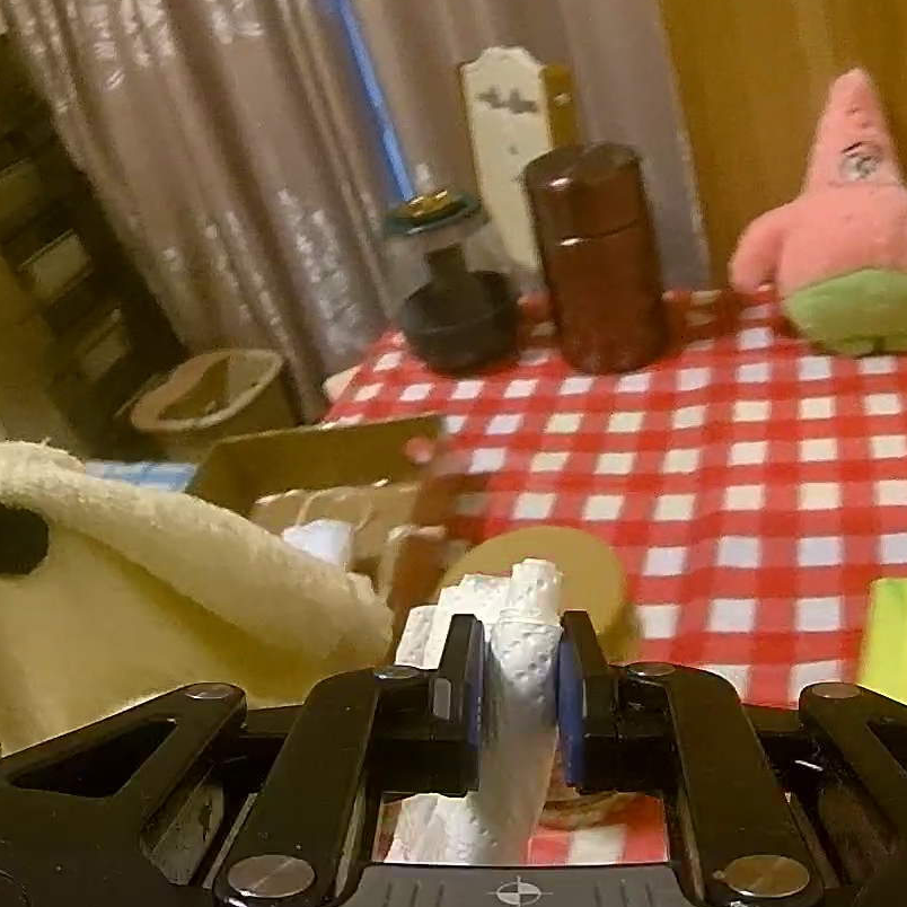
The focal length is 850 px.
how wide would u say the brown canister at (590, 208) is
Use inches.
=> Somewhere near 4.1 in.
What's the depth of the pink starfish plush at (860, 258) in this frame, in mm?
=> 637 mm.
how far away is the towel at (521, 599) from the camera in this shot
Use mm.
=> The towel at (521, 599) sits about 137 mm away.
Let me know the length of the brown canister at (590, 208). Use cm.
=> I'd guess 20.9 cm.
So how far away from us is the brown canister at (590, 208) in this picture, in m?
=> Maybe 0.701 m.
